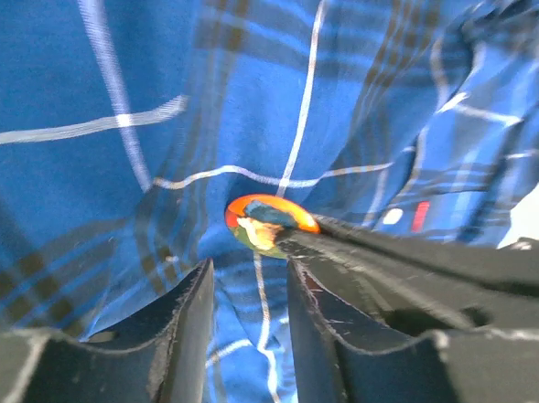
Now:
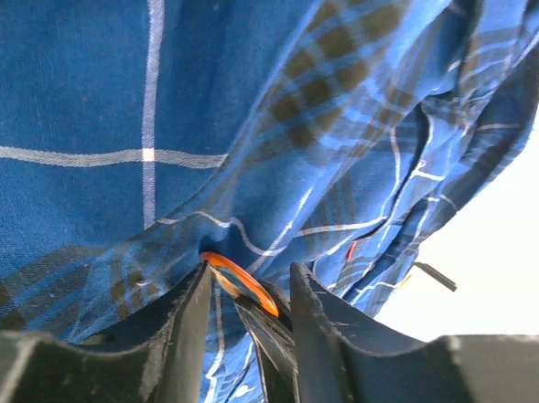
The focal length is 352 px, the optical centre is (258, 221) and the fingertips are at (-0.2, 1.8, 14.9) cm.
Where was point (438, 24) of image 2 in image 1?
out of view
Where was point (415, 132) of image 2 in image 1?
[461, 63]
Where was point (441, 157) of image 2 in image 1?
[504, 92]
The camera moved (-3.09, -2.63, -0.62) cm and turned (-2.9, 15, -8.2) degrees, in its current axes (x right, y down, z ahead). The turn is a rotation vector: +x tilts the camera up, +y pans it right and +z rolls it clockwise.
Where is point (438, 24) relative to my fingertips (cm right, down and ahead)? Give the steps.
In image 1: out of view, so can't triangulate
Depth by eye ≈ 16.3 cm
Right of the camera = (x - centre x) * depth / focal length = (438 - 258) * 16.3 / 352 = 8.3 cm
Down from the camera = (y - centre y) * depth / focal length = (24 - 221) * 16.3 / 352 = -9.1 cm
Offset = (right, down, depth) - fingertips = (8.3, -9.1, 16.3) - (-0.2, 1.8, 14.9) = (8.5, -10.9, 1.4) cm
Would closing now pinch that exact spot? no
